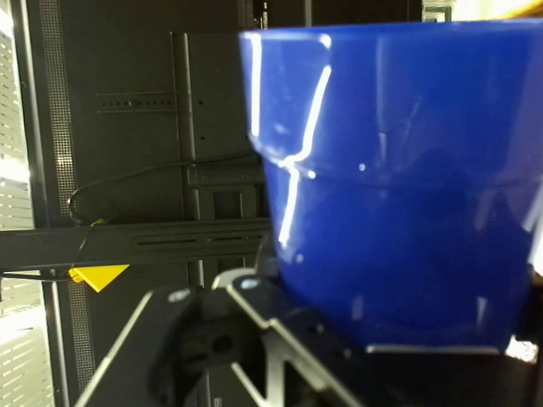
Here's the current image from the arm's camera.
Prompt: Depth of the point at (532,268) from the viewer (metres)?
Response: Around 0.107 m.

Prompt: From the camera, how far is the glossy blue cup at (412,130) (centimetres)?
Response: 7.8 cm, roughly.

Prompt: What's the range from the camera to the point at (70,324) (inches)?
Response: I'd estimate 35.5 in.

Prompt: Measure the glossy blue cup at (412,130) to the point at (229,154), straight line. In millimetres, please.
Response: Close to 819 mm.

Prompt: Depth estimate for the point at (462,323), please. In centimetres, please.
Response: About 10.3 cm from the camera.

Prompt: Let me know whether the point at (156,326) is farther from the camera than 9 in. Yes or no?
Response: No

